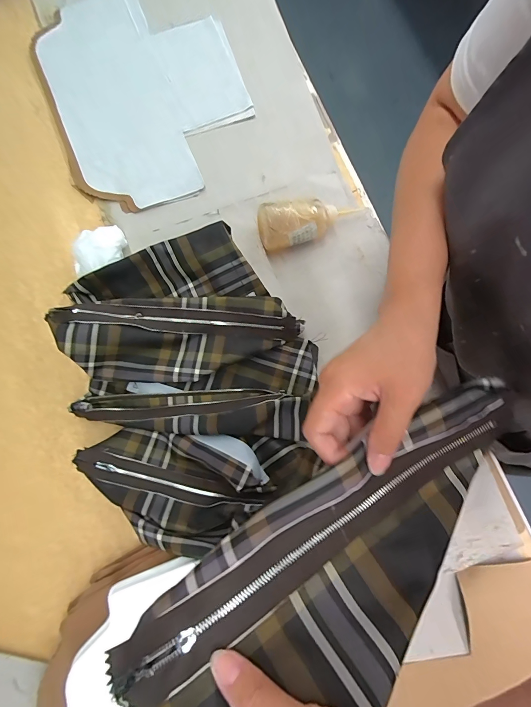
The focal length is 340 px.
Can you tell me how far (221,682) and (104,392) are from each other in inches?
14.64

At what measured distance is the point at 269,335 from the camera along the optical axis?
0.479m

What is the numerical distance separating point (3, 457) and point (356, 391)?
0.501 m

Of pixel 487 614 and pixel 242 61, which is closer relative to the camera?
pixel 487 614

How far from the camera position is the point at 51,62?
0.568 metres

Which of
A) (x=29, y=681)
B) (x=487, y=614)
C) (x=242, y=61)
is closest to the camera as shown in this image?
(x=29, y=681)

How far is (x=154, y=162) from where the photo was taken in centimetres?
55.5

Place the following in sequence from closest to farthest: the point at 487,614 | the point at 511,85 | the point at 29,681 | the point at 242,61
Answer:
the point at 511,85, the point at 29,681, the point at 487,614, the point at 242,61

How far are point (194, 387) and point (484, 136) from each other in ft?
1.292

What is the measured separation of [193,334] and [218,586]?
321 millimetres

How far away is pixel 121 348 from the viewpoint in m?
0.437

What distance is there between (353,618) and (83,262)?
496 mm

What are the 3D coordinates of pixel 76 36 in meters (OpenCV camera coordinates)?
(-0.321, -0.540, 0.574)

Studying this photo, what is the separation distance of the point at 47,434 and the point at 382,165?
1.829 m

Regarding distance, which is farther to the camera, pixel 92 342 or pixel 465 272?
pixel 92 342

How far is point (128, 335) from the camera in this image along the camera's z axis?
44.0cm

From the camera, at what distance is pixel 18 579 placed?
441 mm

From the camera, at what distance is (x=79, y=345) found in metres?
0.413

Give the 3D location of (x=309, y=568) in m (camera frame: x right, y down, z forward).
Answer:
(0.028, 0.137, 0.215)

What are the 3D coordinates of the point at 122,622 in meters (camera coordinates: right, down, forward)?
(-0.156, 0.295, 0.369)

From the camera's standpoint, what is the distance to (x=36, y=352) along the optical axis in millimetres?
489

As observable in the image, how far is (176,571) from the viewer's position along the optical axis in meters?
0.395
